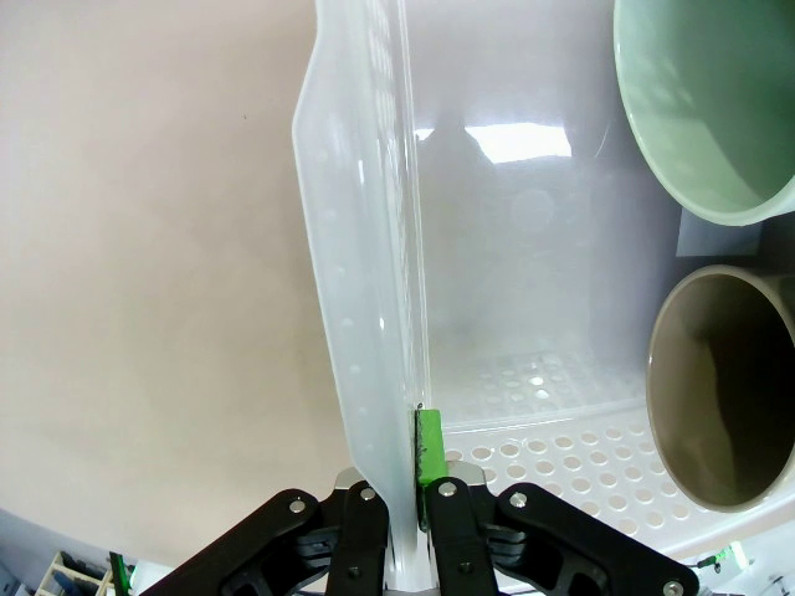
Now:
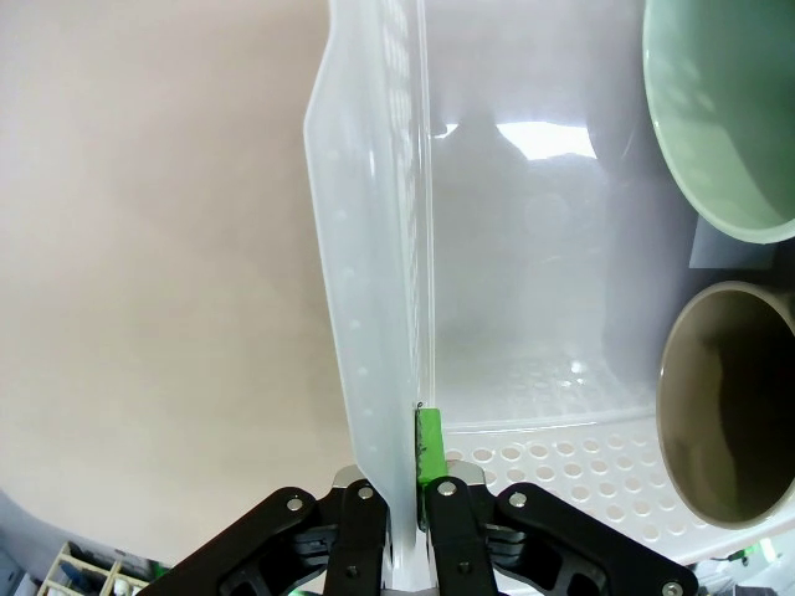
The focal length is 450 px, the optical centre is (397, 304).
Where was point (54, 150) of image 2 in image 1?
out of view
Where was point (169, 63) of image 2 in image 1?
[58, 95]
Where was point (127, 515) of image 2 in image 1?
[70, 502]
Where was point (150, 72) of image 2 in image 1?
[46, 103]
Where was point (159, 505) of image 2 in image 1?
[92, 491]
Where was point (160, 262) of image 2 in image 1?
[63, 264]
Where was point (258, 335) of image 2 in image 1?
[141, 327]
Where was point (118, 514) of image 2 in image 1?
[63, 501]
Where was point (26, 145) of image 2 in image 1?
out of view
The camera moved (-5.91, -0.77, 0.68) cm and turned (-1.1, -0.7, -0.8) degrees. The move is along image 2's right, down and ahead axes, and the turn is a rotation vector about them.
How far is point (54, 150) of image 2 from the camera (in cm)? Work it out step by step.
In image 1: out of view, so can't triangulate
Estimated depth ≈ 14.3 cm
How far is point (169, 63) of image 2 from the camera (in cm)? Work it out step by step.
In image 1: (58, 95)
Lens distortion: too large to triangulate
Estimated depth ≈ 12.9 cm
